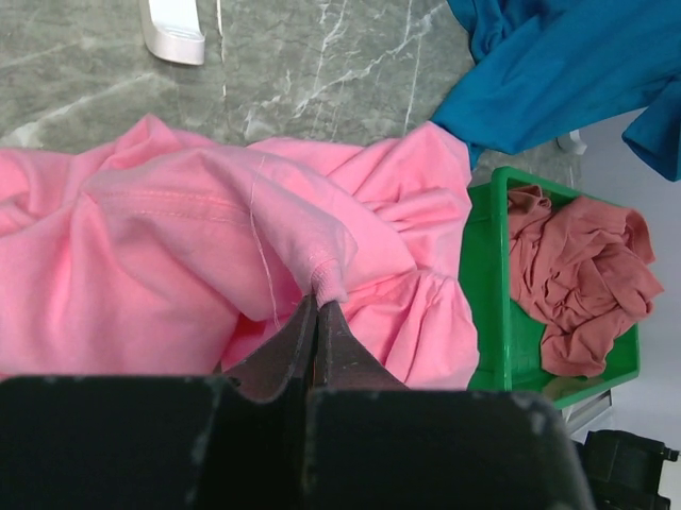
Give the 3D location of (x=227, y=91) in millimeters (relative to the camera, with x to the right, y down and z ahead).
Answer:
(-78, -115, 288)

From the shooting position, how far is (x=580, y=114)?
40.7 centimetres

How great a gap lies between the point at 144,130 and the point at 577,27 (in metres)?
0.450

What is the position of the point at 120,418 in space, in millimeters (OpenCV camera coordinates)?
(-17, 12, 32)

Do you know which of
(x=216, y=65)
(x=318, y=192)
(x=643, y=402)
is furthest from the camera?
(x=643, y=402)

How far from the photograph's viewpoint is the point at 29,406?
0.107 ft

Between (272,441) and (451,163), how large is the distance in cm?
33.8

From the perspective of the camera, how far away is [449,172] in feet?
1.162

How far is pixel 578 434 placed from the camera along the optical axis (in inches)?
23.90

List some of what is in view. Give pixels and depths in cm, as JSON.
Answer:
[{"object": "dusty-rose garment", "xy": [580, 281], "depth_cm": 54.1}]

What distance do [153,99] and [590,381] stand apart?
576 mm

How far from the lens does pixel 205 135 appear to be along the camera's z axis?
0.277 meters

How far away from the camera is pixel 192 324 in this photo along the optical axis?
0.723ft

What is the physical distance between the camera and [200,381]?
1.37 inches

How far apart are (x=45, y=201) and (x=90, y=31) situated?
0.105 m

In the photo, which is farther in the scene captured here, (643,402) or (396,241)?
(643,402)

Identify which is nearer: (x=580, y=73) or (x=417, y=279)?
(x=417, y=279)

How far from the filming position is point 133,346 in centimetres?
21.2
